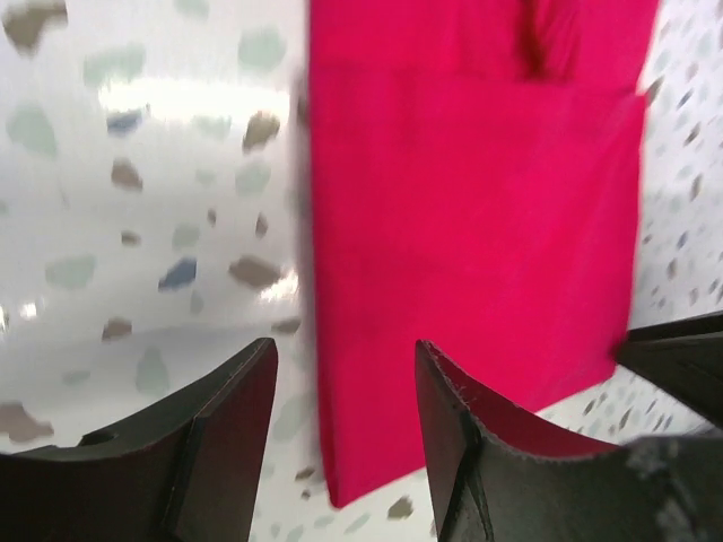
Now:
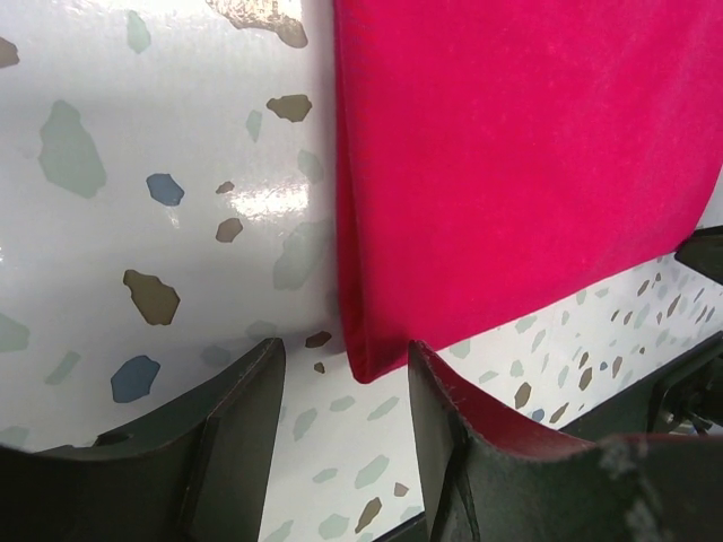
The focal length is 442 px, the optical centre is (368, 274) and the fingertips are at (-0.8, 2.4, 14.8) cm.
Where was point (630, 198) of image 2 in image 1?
[551, 355]
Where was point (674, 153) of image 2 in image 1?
[587, 312]
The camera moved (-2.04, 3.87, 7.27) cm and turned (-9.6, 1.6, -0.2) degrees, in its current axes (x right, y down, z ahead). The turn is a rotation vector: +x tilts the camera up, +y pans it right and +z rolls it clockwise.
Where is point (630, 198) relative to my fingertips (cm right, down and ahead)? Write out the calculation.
Same point in image 1: (551, 355)
Lens distortion: small
Corrected for the turn = (551, 355) rotated by (9.6, -1.6, 0.2) degrees = (534, 280)
Disparity in x = 534 - 630 = -96 px
Pixels from centre = 534 - 368 = 166 px
Depth = (focal length * move right - pixels from centre * move ahead) / disparity = (442 * (-2.04) - 166 * 7.27) / (-96) = (-901.68 - 1206.82) / (-96) = -2108.5 / (-96) = 22.0 cm
Right of the camera: about 13.2 cm
Down from the camera: about -3.9 cm
From the fingertips = (right, down, depth) - fingertips = (13.2, -3.9, 22.0) - (-0.8, 2.4, 14.8) = (14.0, -6.3, 7.2) cm
Would the fingertips close on that exact spot? no
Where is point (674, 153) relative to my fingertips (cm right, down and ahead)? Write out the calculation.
Same point in image 1: (587, 312)
Lens distortion: small
Corrected for the turn = (587, 312) rotated by (9.6, -1.6, 0.2) degrees = (572, 238)
Disparity in x = 572 - 674 = -102 px
Pixels from centre = 572 - 368 = 204 px
Depth = (focal length * move right - pixels from centre * move ahead) / disparity = (442 * (-2.04) - 204 * 7.27) / (-102) = (-901.68 - 1483.08) / (-102) = -2384.76 / (-102) = 23.4 cm
Right of the camera: about 16.5 cm
Down from the camera: about -6.5 cm
From the fingertips = (right, down, depth) - fingertips = (16.5, -6.5, 23.4) - (-0.8, 2.4, 14.8) = (17.3, -8.9, 8.6) cm
Would the fingertips close on that exact spot? no
